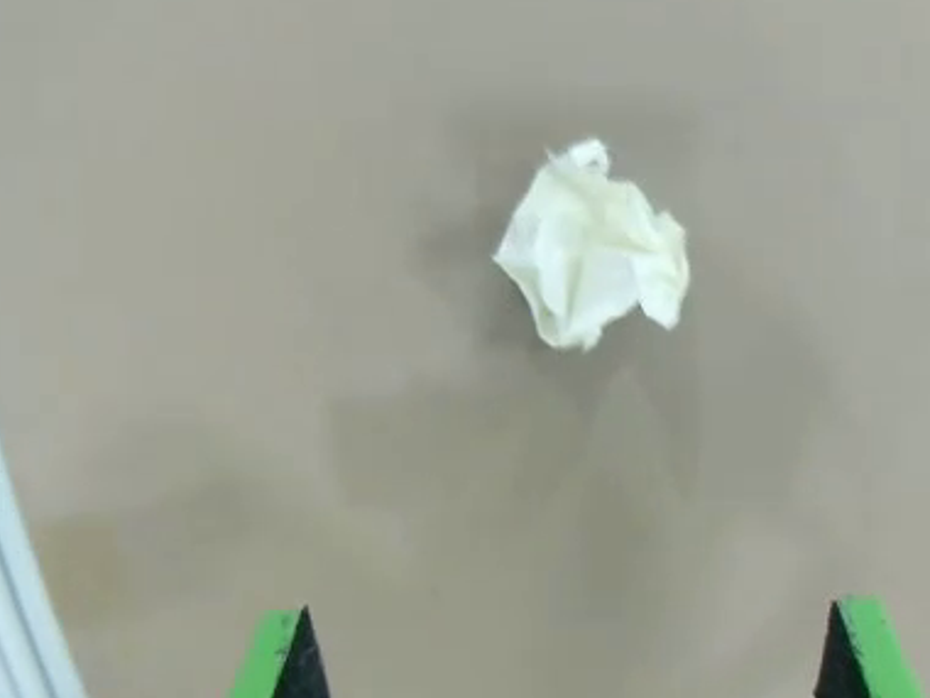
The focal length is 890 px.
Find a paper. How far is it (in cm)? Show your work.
Position in the image: (591, 255)
Edges: (531, 313), (650, 204)
Apparent size = sqrt((650 - 531)**2 + (313 - 204)**2) = 161 px
Real size ~ 5.1 cm
Distance from the camera = focal length * real size / apparent size = 890 * 5.1 / 161 = 28.2 cm
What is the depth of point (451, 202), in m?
0.29
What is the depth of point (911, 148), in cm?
29.2
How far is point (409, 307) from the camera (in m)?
0.29
